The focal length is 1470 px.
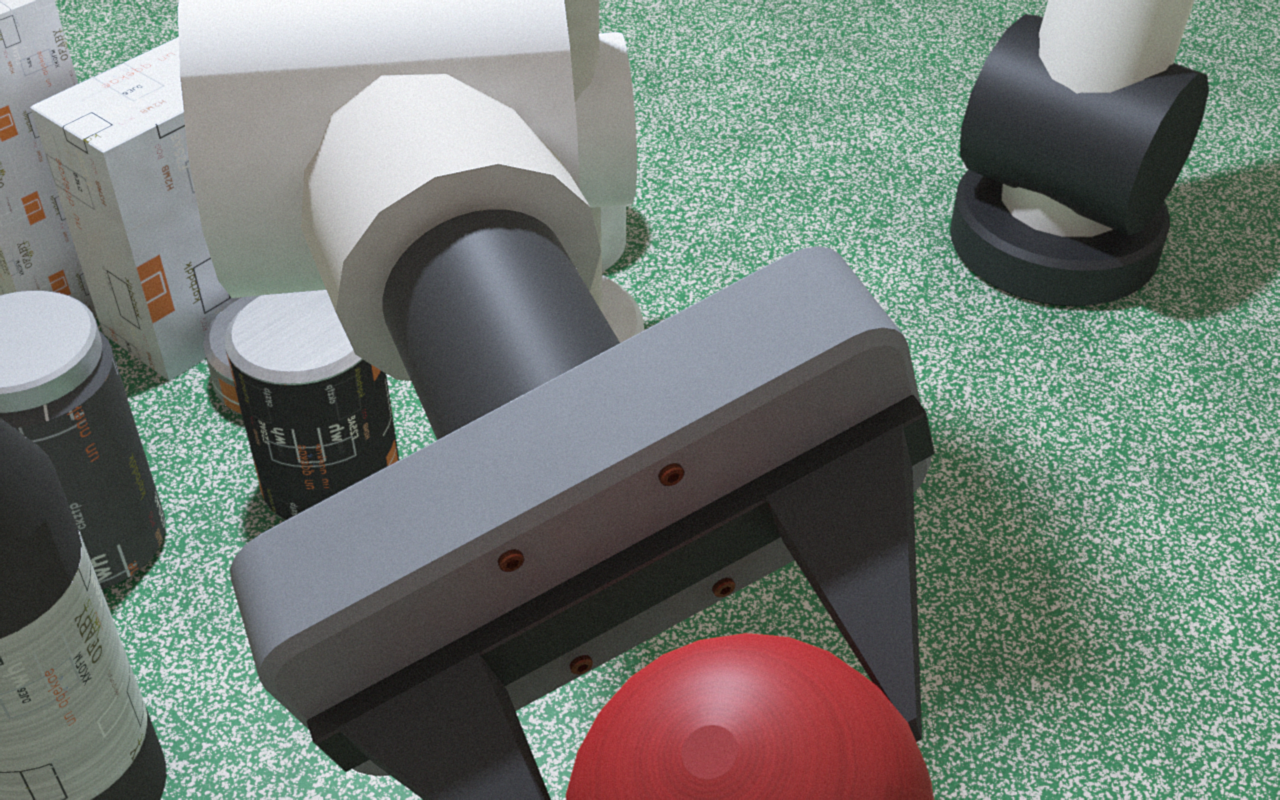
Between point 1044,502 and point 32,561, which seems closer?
point 32,561

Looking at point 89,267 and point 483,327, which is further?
point 89,267

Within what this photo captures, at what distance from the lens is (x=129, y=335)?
0.85 metres

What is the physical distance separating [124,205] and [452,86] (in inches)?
18.47

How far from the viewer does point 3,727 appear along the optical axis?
0.56 metres

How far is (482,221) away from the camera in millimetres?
334

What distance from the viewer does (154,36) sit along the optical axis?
1.13 metres

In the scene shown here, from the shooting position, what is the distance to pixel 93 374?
66.9cm

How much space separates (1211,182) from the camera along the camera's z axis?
1.00 metres

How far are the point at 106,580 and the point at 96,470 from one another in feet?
0.23

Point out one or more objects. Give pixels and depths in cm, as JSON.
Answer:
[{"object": "can", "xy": [307, 401], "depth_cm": 70.1}]

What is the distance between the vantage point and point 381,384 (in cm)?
73.3

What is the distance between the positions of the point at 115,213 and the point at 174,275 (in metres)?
0.06

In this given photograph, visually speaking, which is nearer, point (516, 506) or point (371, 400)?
point (516, 506)

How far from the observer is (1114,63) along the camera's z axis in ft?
2.70

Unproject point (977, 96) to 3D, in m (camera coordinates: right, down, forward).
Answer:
(0.199, -0.179, 0.867)

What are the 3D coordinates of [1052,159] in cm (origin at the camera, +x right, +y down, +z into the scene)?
(23.9, -13.9, 85.3)

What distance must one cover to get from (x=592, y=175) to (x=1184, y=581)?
0.36m
